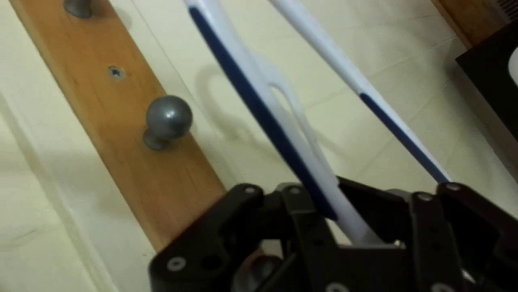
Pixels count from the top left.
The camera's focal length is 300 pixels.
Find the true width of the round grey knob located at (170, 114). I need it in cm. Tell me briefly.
Best guess: 1.9 cm.
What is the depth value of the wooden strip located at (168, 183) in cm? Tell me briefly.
About 14.3 cm from the camera.
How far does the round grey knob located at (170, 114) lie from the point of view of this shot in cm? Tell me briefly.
Looks like 12.7 cm.
